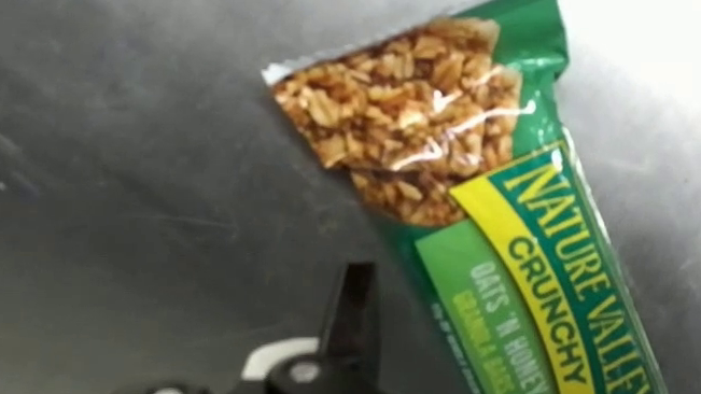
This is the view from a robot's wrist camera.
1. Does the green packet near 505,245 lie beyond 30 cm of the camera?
no
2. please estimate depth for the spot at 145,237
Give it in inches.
7.1 in
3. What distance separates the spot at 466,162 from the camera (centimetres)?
15.7 cm
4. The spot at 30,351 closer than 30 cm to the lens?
yes
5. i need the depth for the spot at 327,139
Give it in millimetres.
162 mm
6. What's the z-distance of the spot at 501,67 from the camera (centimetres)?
15.6 cm
